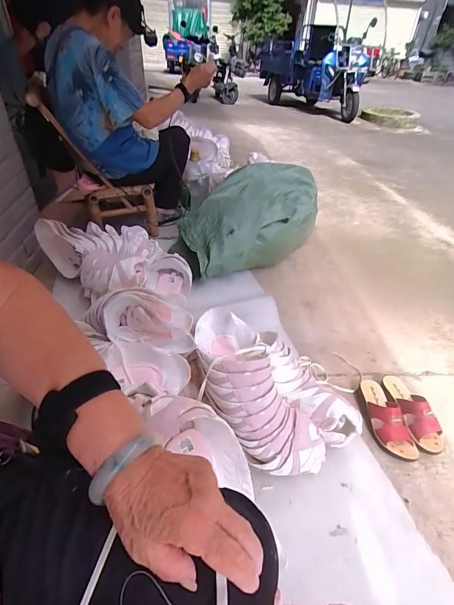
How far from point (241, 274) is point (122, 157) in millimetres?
686

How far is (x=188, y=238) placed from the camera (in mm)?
1318

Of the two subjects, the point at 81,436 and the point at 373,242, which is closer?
the point at 81,436

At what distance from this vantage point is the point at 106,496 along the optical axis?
23.7 cm

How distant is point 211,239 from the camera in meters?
1.266

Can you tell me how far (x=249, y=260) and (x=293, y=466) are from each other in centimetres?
82.5

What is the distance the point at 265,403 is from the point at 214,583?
44.1 centimetres

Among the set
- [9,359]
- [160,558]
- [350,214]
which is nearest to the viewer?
[160,558]

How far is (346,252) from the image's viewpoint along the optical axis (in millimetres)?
1546

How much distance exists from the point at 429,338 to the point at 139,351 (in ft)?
3.346

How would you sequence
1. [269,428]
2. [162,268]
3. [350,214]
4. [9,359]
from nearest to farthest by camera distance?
[9,359], [269,428], [162,268], [350,214]

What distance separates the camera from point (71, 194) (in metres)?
1.918

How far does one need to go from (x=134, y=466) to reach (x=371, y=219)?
208.9 centimetres

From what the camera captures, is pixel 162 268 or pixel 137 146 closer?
pixel 162 268

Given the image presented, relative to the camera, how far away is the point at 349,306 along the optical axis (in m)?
1.242

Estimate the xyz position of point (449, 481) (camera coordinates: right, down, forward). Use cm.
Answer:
(53.2, 42.7, 78.6)

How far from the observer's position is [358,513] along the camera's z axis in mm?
715

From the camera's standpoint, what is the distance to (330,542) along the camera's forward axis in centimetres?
67.0

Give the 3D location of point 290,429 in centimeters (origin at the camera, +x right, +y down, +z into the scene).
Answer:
(13.5, 27.1, 70.1)

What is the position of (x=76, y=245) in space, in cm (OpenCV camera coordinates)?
(-51.2, -19.3, 111.8)

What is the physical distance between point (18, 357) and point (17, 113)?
1.390 meters

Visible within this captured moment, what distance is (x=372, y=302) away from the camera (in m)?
1.269

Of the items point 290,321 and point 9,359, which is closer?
point 9,359
